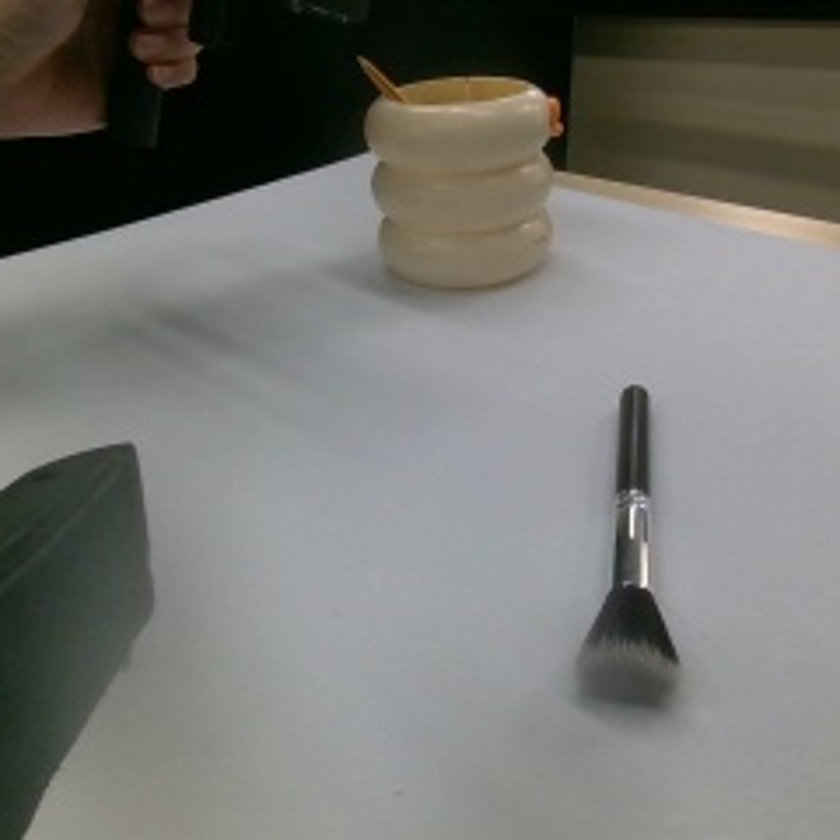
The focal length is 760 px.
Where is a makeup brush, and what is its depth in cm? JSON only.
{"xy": [624, 659], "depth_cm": 19.1}
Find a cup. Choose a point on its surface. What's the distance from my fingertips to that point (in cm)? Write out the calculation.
Where the fingertips would meet: pixel (506, 462), depth ≈ 11.2 cm
Cup: pixel (460, 180), depth ≈ 39.2 cm
Ahead = object depth - fingertip depth = 39.2 - 11.2 = 28.0 cm
Right of the fingertips ≈ -0.2 cm
Down from the fingertips ≈ -12.9 cm
Straight-line distance = √(ahead² + right² + down²) = √(28.0² + (-0.2)² + (-12.9)²) = 30.8 cm
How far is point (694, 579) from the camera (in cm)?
23.2
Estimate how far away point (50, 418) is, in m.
0.34
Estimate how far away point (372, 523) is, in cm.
26.5
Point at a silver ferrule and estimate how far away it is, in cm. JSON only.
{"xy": [631, 533], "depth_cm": 23.8}
